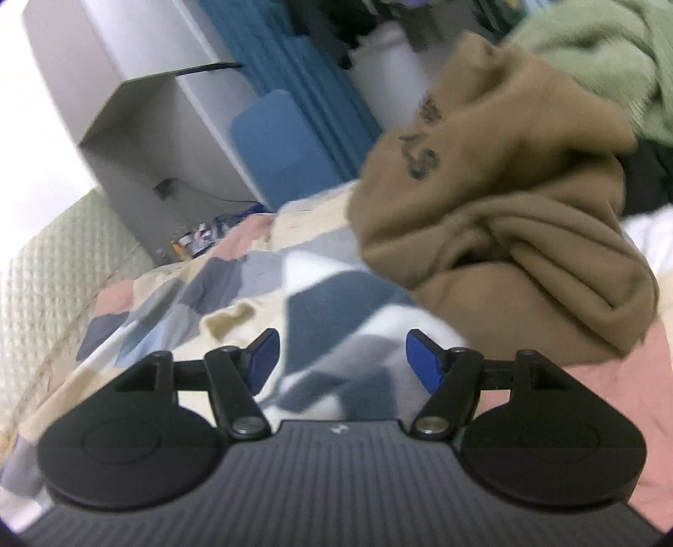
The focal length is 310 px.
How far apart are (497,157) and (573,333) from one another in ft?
0.56

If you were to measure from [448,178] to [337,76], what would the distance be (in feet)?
6.25

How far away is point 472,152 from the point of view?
27.1 centimetres

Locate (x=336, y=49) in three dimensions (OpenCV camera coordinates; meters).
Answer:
(-0.018, -0.833, 1.028)

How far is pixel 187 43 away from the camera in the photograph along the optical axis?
48.23 inches

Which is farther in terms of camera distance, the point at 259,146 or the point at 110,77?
the point at 259,146

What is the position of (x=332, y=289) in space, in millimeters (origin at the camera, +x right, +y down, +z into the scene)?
(-8, 25, 272)

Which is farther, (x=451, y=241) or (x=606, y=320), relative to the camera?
(x=451, y=241)

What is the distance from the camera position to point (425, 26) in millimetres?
1258

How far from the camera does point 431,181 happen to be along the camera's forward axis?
1.017 ft

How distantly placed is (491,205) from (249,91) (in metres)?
1.97

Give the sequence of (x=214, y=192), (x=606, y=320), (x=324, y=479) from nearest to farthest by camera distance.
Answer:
1. (x=324, y=479)
2. (x=606, y=320)
3. (x=214, y=192)

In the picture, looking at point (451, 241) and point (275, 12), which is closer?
point (451, 241)

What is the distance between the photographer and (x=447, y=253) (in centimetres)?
27.0

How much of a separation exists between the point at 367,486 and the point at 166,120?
5.440 feet

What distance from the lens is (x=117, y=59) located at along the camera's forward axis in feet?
2.55

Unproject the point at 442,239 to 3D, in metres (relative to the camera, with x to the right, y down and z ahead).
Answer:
(0.094, -0.020, 0.279)

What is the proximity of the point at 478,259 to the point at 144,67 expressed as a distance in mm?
1398

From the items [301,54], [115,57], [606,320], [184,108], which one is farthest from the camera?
[301,54]

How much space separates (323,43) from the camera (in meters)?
1.04

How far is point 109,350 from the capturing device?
552 mm

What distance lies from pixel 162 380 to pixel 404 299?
0.610 feet

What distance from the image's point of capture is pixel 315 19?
0.96m
